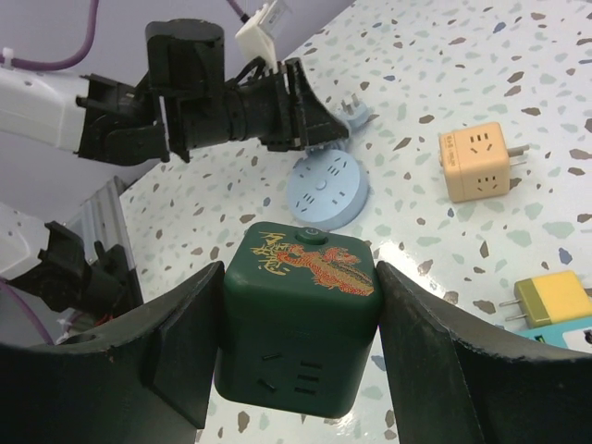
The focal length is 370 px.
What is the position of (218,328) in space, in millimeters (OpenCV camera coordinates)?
(-31, 37, 134)

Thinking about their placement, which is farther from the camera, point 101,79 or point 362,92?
point 362,92

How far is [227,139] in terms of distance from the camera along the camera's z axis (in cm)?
39.3

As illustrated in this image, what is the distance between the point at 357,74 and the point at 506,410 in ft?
1.904

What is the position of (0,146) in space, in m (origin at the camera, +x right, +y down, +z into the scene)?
(-0.514, -0.137, 0.610)

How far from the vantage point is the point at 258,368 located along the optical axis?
0.127 m

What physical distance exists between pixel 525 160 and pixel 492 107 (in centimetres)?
8.8

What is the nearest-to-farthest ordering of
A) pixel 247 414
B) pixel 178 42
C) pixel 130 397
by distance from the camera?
1. pixel 130 397
2. pixel 178 42
3. pixel 247 414

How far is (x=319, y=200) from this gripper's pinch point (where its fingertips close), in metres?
0.297

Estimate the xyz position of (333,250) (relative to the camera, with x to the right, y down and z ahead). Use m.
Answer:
(0.012, 0.009, 0.146)

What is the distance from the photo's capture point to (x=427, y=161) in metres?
0.432

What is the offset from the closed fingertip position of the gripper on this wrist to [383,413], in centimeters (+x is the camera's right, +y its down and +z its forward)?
(7.3, 14.8, 17.2)

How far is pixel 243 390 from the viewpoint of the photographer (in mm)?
131

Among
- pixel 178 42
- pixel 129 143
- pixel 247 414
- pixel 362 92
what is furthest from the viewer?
pixel 362 92

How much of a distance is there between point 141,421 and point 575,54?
1.782ft

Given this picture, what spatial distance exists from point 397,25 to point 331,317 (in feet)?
1.992

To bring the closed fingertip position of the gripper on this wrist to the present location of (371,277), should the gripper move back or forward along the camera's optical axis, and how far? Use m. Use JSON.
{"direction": "back", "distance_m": 0.020}

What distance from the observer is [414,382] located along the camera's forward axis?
0.314ft

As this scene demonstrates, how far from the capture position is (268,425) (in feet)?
1.179

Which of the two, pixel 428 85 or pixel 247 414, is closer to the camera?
pixel 247 414

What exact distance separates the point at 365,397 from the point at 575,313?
18.6 centimetres

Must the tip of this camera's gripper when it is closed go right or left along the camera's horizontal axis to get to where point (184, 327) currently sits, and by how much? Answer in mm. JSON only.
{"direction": "left", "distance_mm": 31}

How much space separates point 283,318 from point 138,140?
29.2cm

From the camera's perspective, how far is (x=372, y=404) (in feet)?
1.078

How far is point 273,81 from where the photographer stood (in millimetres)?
392

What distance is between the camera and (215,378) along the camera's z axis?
0.441ft
